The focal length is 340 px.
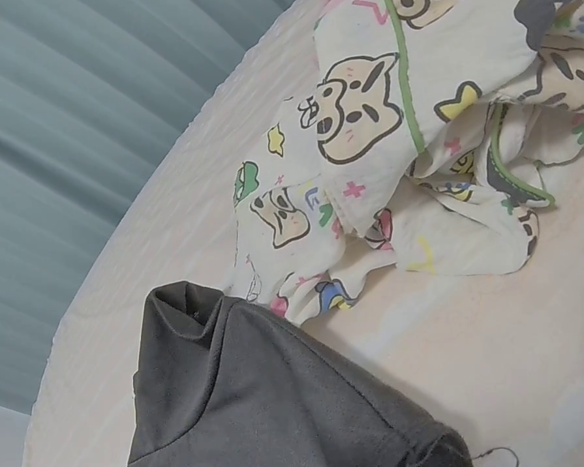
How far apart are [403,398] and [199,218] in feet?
1.206

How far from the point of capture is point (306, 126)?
0.186m

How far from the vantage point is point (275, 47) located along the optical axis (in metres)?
0.725

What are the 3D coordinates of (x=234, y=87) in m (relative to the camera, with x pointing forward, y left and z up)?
(0.798, 0.134, 0.350)

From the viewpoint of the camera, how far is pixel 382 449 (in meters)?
0.093

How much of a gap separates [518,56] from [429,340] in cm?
11.0

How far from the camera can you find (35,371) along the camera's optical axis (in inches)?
68.83

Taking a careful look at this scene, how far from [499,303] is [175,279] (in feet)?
1.125

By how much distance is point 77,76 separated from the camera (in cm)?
118.0

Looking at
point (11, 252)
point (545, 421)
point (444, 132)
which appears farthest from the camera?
point (11, 252)

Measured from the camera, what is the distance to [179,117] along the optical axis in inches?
53.99

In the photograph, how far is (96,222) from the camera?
1.462m

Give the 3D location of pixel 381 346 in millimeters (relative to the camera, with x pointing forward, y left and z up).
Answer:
(142, -41, -50)

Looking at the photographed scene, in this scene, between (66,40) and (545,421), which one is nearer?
(545,421)

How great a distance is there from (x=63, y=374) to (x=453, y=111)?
3.058ft

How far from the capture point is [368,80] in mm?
133

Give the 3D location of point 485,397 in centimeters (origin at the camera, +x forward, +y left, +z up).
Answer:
(9.9, -6.9, -5.5)

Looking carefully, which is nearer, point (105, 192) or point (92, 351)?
point (92, 351)

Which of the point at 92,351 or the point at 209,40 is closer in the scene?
the point at 92,351

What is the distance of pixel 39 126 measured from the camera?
121.1 centimetres

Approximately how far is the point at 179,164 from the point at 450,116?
74.0cm

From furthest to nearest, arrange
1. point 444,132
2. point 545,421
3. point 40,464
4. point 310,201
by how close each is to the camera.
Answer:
1. point 40,464
2. point 310,201
3. point 444,132
4. point 545,421

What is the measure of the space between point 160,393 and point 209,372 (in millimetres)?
54
